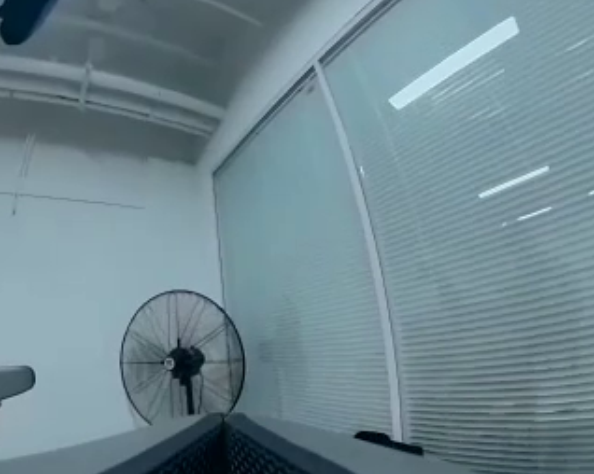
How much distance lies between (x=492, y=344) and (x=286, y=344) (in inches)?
31.54

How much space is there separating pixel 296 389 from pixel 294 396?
0.131 feet

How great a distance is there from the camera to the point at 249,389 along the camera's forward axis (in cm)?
131.3

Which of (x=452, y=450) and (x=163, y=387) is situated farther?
(x=163, y=387)

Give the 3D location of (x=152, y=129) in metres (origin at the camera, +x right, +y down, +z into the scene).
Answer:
(-0.920, -0.736, 1.666)

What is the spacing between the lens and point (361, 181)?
1030 mm

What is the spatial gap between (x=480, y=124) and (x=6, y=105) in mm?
2169

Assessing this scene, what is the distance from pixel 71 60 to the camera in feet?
3.82

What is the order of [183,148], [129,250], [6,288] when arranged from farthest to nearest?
[183,148], [129,250], [6,288]

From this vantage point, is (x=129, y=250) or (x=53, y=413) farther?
(x=129, y=250)

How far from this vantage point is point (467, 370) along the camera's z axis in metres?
0.69

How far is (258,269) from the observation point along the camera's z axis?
1.39 metres

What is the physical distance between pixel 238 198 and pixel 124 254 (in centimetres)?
70.2

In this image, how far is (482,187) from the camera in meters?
0.74

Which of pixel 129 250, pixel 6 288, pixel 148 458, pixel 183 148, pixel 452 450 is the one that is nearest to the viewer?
pixel 148 458

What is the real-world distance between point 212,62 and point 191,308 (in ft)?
5.06

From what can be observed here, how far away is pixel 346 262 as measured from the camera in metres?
1.04

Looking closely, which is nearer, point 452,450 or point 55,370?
point 452,450

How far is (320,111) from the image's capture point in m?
1.20

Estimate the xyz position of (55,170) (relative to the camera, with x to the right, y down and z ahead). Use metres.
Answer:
(-1.260, -0.401, 1.165)

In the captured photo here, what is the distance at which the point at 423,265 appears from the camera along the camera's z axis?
0.84 m

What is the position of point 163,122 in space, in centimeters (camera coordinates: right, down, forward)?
(-75.2, -69.7, 149.7)

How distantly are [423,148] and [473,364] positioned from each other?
644 mm
